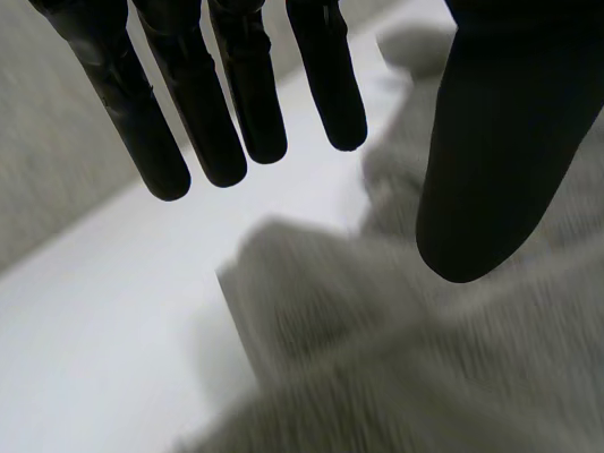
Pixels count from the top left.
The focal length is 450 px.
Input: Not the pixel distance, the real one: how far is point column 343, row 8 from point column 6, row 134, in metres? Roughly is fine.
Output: about 0.55 m
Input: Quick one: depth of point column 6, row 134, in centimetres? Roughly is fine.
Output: about 55 cm
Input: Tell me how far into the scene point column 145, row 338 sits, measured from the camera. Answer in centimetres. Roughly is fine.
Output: about 42 cm
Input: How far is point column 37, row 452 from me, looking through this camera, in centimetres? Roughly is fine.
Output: about 36 cm
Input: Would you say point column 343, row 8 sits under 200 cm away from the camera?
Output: yes
